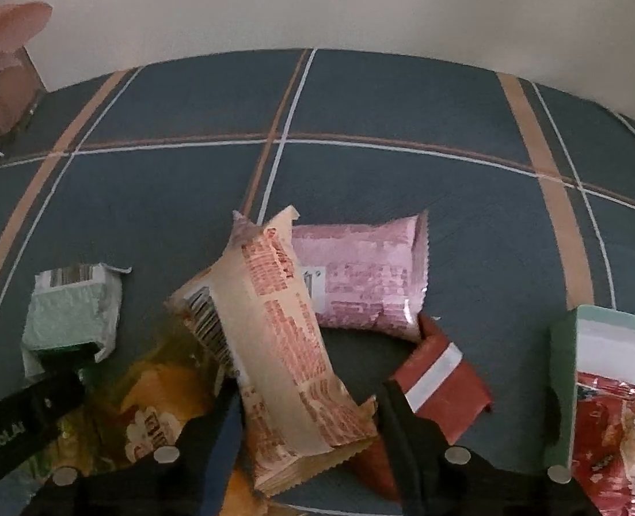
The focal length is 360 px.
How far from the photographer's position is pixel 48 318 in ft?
0.51

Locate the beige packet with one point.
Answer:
(290, 349)

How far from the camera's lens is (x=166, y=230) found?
0.21 m

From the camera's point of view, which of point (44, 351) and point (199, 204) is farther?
point (199, 204)

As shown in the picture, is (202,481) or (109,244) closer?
(202,481)

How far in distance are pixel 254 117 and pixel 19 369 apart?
25.4 centimetres

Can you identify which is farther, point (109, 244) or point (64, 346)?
point (109, 244)

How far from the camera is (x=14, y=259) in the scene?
0.21m

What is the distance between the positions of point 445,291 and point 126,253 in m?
0.19

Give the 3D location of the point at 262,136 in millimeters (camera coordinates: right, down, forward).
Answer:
(-40, -90, 250)

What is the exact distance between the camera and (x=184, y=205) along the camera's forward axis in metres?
0.22

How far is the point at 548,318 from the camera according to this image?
17.2 cm

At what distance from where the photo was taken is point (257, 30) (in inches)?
12.33

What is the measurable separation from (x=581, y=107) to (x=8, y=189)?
0.62 meters

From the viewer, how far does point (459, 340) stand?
0.552 feet

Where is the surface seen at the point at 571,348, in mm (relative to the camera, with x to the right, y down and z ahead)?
(126, 41, 138)

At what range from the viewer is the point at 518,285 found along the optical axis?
0.18 metres
